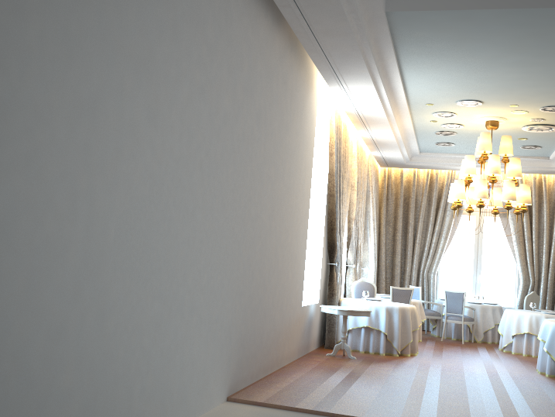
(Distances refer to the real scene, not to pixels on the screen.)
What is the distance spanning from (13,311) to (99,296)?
886 millimetres

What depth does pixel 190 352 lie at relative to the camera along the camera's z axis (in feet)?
19.4

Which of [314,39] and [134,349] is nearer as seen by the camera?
[134,349]

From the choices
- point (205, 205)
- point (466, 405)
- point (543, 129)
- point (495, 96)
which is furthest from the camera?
point (543, 129)

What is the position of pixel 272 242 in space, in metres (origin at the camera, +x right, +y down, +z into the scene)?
(-0.06, 0.41, 8.43)

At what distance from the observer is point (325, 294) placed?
12.3m

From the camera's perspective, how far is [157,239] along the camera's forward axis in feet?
16.7

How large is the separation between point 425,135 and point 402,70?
190 inches

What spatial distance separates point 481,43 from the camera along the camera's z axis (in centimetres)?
867

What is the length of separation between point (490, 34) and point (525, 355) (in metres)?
7.60

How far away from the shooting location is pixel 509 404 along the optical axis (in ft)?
26.8

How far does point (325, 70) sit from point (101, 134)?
571cm

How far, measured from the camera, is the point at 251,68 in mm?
7120

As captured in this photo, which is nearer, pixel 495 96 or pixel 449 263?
pixel 495 96

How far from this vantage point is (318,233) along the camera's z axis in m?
11.8

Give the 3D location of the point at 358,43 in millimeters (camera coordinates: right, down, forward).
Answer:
(978, -1984, 8271)

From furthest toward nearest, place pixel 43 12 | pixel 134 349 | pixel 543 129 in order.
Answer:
pixel 543 129, pixel 134 349, pixel 43 12

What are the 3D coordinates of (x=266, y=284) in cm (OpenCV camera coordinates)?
(-13, 91, 827)

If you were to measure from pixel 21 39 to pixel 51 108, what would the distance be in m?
0.43

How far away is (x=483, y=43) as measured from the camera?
8.64 m

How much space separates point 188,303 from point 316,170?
6466mm

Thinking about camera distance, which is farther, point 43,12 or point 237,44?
point 237,44

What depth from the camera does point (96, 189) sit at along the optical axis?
163 inches
